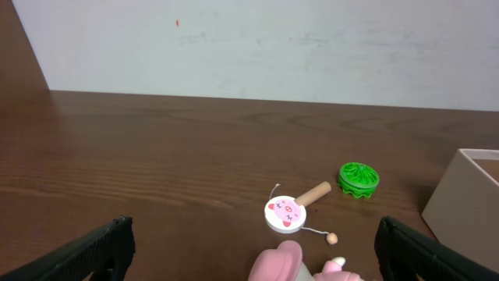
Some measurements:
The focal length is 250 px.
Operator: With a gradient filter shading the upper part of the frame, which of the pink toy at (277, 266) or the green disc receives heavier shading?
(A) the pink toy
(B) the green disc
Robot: (B)
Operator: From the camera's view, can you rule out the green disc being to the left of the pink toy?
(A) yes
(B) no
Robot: (A)
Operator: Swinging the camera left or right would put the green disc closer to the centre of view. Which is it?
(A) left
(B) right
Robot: (B)
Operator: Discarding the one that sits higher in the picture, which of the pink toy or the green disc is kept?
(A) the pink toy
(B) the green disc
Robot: (A)
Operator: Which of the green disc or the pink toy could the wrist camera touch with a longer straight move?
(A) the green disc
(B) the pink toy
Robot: (A)
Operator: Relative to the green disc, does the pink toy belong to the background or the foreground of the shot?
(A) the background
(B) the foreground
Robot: (B)
